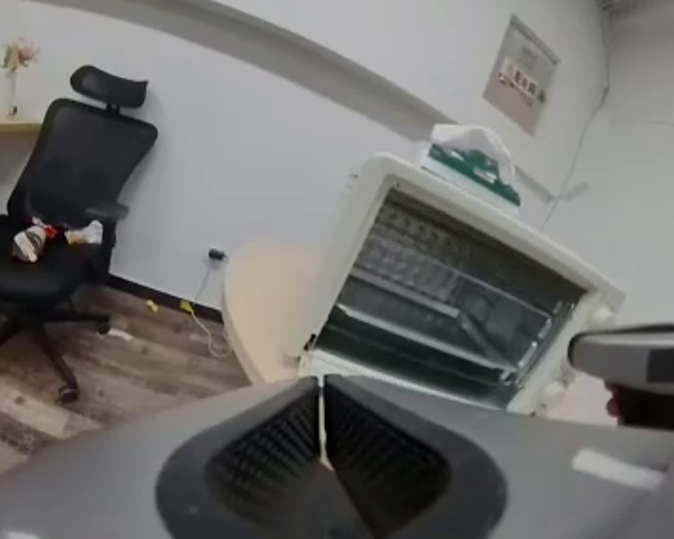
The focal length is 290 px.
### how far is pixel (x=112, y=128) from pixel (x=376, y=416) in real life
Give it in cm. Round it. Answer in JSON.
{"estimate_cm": 138}

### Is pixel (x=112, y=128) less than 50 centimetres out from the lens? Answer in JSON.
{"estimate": false}

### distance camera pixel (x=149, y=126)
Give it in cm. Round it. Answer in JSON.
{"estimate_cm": 97}

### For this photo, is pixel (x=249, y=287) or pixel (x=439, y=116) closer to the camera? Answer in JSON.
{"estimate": "pixel (x=249, y=287)"}

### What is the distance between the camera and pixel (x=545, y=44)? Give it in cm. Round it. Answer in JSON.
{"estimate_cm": 116}

